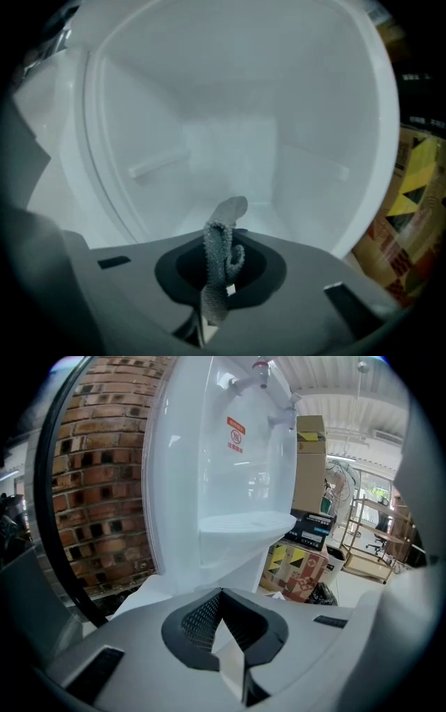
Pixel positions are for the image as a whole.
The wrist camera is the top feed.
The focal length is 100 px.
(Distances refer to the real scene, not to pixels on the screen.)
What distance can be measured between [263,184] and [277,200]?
0.176 feet

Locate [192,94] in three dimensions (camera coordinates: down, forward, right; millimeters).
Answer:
(-154, 164, -60)

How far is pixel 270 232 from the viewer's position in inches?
7.82

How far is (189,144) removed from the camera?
0.208 meters

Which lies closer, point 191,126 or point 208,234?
point 208,234

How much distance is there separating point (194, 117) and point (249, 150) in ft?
0.425

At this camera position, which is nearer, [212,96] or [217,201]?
[212,96]

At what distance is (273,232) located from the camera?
0.197 m

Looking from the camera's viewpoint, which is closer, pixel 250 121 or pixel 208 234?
pixel 208 234

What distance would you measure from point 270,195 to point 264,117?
0.168 meters

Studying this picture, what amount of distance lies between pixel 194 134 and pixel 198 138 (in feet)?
0.035

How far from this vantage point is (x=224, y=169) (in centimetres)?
22.0

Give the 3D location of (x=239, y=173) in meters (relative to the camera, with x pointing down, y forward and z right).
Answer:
(-0.007, 0.219, 0.031)

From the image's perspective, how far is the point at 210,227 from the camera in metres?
0.080

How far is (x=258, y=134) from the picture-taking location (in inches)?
7.59

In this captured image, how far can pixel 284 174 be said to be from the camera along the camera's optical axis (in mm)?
201

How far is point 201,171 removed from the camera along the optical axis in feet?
0.740
